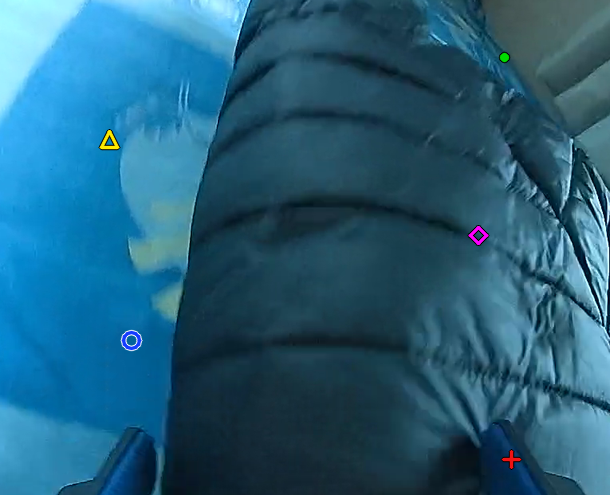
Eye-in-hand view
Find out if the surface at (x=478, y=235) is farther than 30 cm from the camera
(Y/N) N
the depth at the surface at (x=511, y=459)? The depth of the surface at (x=511, y=459) is 8.6 cm.
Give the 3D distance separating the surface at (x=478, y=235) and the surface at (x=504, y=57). Measured point to point, the surface at (x=478, y=235) and the surface at (x=504, y=57) are 119.4 cm apart.
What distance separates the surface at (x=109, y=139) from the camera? The surface at (x=109, y=139) is at a depth of 19.6 cm.
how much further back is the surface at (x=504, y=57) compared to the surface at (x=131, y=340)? Along the viewing axis, the surface at (x=504, y=57) lies beyond the surface at (x=131, y=340) by 96.0 cm.
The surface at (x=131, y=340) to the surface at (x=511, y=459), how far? Measured in 3D, the distance from the surface at (x=131, y=340) to the surface at (x=511, y=459) is 12.3 cm.
